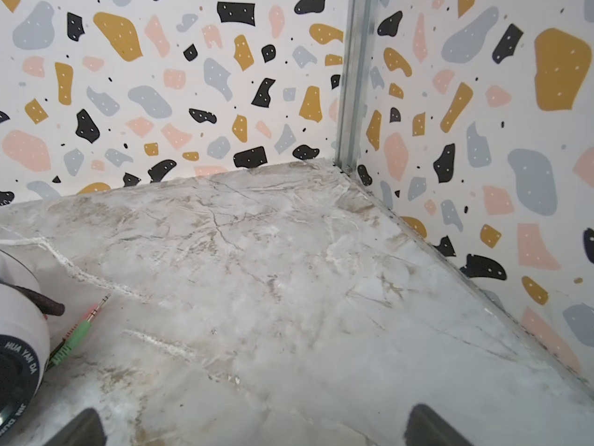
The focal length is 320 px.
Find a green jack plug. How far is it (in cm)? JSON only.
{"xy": [71, 339], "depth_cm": 23.5}
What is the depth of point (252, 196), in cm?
43.4
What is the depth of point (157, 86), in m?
0.46
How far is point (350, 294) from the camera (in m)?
0.28
